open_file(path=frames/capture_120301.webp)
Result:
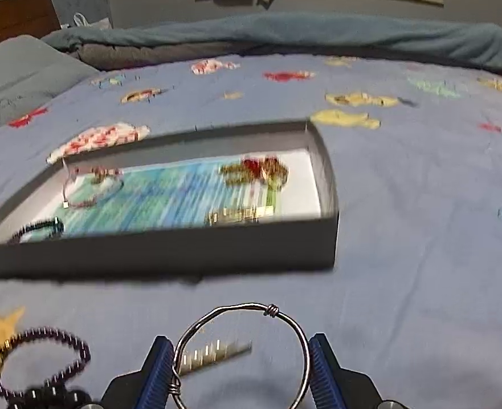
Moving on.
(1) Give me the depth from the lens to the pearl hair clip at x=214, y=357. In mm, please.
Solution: about 146 mm
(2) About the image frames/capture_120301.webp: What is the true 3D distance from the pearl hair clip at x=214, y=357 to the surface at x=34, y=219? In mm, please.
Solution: about 276 mm
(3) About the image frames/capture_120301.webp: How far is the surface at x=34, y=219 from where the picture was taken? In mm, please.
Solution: about 316 mm
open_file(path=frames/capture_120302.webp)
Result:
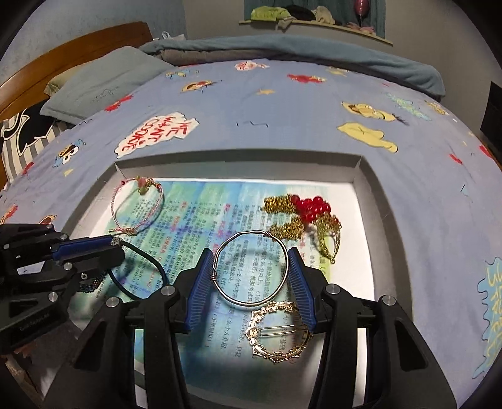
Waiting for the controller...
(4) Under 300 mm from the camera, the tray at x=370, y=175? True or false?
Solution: true
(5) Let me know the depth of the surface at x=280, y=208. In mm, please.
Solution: about 164 mm
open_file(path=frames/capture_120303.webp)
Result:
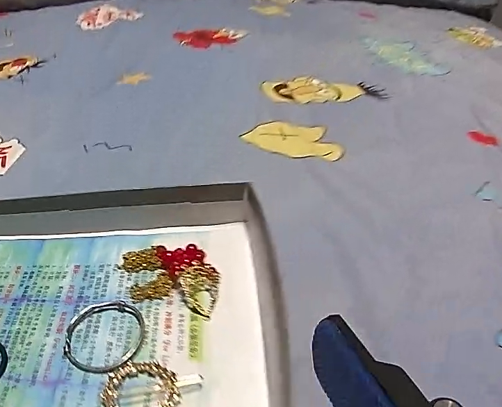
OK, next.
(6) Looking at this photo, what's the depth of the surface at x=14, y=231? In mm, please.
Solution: about 293 mm
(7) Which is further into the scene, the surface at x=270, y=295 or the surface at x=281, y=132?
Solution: the surface at x=281, y=132
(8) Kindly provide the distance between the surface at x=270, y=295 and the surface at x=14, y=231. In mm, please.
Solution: about 203 mm
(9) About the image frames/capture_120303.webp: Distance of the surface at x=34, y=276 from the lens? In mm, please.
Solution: about 265 mm
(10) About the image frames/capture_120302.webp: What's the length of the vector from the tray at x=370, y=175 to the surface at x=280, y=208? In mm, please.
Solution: about 84 mm
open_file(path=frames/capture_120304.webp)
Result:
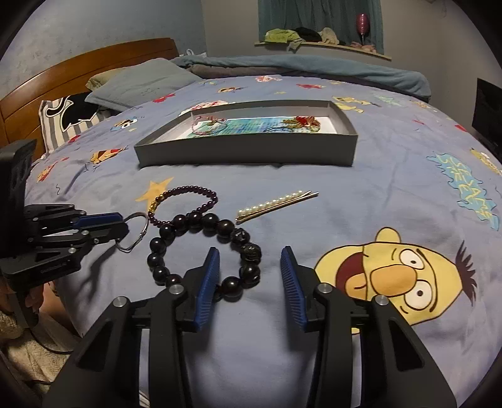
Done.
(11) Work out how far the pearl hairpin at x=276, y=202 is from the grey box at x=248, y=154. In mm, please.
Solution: about 80 mm
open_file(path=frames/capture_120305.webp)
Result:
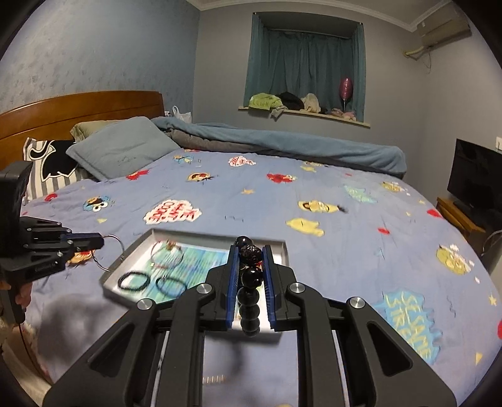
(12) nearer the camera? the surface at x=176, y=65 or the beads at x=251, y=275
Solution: the beads at x=251, y=275
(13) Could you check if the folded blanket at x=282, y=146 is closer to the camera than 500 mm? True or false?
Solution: false
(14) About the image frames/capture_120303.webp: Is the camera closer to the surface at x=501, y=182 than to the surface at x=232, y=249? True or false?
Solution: false
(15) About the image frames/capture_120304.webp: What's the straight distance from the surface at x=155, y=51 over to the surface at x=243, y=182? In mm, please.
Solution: about 1830 mm
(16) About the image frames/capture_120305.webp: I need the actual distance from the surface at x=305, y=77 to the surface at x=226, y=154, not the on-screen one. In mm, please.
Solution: about 2113 mm
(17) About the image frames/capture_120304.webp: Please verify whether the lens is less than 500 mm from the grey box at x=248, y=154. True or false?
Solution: true
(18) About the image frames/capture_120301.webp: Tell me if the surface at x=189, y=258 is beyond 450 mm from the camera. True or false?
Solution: false
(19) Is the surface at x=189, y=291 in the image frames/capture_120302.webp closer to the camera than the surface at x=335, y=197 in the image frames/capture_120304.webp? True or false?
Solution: true
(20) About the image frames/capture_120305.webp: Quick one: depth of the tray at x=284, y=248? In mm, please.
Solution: about 347 mm
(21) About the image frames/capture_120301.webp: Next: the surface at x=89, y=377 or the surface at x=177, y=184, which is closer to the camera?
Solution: the surface at x=89, y=377
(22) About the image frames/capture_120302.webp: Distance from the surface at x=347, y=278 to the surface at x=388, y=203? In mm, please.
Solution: about 61 mm
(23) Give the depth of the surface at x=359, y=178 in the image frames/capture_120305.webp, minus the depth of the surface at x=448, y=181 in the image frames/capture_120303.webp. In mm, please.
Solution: 492 mm
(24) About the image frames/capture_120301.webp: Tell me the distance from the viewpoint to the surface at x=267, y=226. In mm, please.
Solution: about 188 mm
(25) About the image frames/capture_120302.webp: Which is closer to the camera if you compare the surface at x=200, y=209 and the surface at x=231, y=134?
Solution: the surface at x=200, y=209
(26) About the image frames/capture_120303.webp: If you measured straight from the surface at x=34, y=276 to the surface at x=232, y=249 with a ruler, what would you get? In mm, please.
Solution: about 139 mm
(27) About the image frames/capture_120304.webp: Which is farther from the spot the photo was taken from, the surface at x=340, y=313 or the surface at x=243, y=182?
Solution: the surface at x=243, y=182
